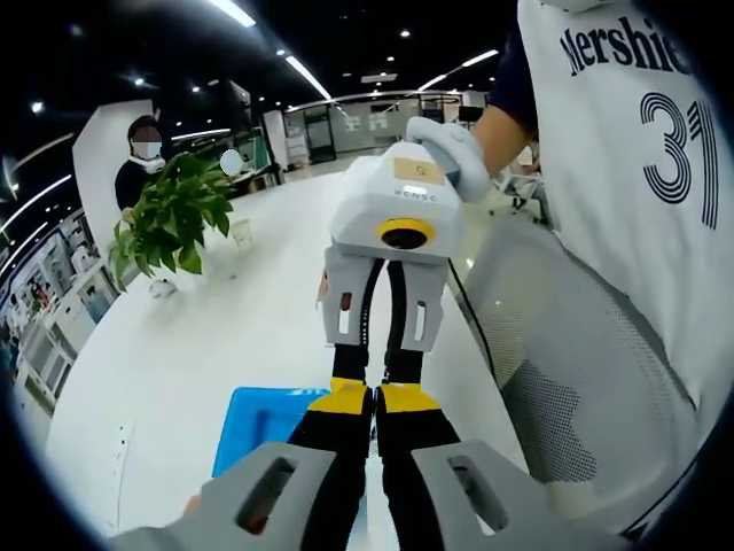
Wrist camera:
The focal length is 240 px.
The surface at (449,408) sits 23.4 centimeters from the camera.
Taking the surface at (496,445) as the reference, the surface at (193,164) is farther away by 21.6 centimeters.
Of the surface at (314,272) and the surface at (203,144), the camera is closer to the surface at (314,272).
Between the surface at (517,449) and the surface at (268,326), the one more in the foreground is the surface at (517,449).
